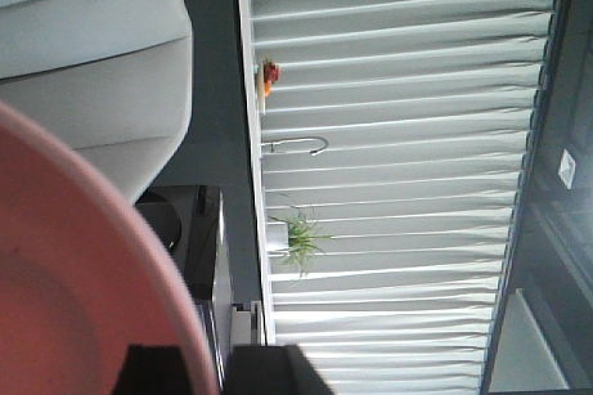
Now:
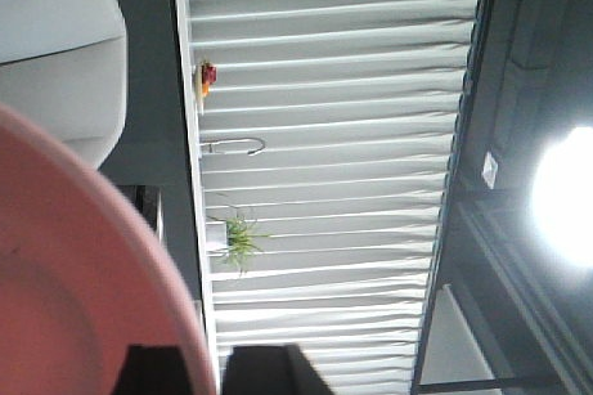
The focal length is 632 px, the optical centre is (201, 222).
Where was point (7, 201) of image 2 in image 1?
moved
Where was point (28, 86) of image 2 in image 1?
[96, 88]
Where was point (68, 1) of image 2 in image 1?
[136, 3]
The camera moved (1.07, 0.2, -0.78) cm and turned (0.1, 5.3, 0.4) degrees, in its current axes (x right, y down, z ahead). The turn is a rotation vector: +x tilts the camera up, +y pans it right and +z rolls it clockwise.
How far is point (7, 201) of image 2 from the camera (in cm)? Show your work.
Same point in image 1: it moved, so can't triangulate
Depth by eye ≈ 15.1 cm
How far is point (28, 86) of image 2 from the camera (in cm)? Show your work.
Same point in image 1: (96, 88)
Lens distortion: small
Corrected for the turn = (96, 88) rotated by (-0.1, -5.3, -0.4) degrees = (34, 87)
Parallax in x = 34 - 28 = 6 px, too small to triangulate
Depth by eye ≈ 101.8 cm
